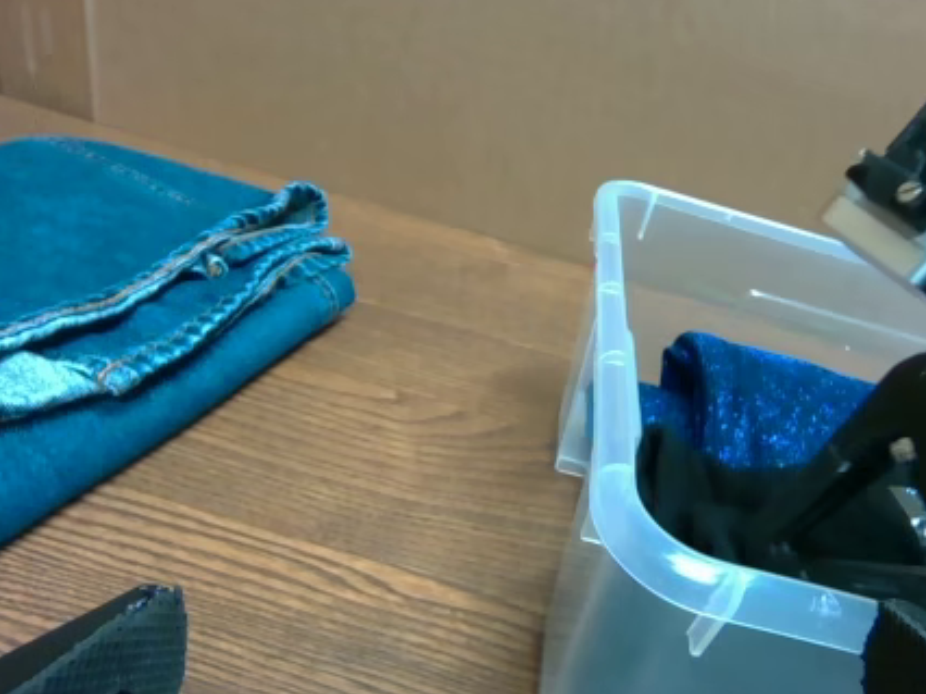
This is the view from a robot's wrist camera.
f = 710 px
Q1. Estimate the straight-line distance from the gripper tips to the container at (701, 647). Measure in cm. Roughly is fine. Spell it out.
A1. Eight centimetres.

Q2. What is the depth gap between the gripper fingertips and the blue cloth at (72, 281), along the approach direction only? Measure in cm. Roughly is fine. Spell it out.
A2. Twenty-five centimetres.

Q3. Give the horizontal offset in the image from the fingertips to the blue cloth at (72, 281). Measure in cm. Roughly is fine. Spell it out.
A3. Left twenty-two centimetres.

